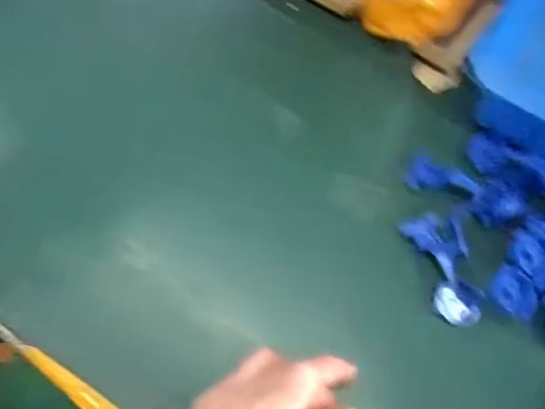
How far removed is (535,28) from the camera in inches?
18.22

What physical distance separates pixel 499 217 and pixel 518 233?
18 mm

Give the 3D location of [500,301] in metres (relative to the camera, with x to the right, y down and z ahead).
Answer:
(0.150, 0.064, 0.367)

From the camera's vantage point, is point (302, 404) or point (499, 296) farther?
point (499, 296)

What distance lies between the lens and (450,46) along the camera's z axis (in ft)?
1.475

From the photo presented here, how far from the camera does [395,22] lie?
0.437 m

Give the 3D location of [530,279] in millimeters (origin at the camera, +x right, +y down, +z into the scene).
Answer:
(169, 49, 366)

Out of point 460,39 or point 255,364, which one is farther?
point 460,39

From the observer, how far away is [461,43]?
1.467 feet

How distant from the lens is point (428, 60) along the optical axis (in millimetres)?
456

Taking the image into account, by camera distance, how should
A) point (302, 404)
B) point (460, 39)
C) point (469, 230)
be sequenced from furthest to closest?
point (460, 39) → point (469, 230) → point (302, 404)

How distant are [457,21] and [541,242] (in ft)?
0.625

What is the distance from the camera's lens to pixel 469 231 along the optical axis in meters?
0.406

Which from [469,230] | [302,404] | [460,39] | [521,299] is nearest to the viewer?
[302,404]

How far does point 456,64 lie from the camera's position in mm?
450

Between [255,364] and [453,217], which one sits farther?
[453,217]

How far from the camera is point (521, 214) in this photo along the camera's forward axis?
0.390 m

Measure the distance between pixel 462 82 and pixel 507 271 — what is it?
166 mm

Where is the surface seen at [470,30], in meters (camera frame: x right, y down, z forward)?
(0.158, -0.138, 0.445)

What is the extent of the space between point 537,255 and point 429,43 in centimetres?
18.6

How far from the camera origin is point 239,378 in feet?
1.129

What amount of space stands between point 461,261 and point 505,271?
0.035 metres

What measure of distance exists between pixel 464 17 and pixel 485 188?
144 millimetres
